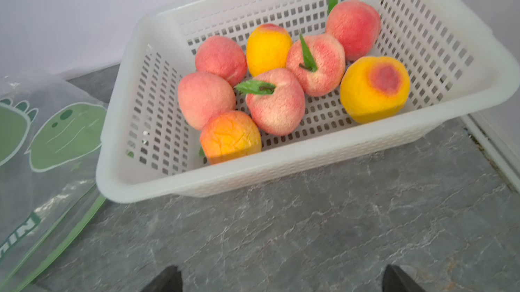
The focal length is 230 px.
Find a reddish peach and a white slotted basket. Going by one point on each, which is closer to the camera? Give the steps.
Reddish peach: pixel (219, 58), depth ≈ 30.5 cm
White slotted basket: pixel (463, 70), depth ≈ 21.9 cm
Comparison: 21.9 < 30.5
Answer: white slotted basket
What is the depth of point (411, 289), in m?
0.078
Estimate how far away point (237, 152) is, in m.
0.238
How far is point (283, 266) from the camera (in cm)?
23.3
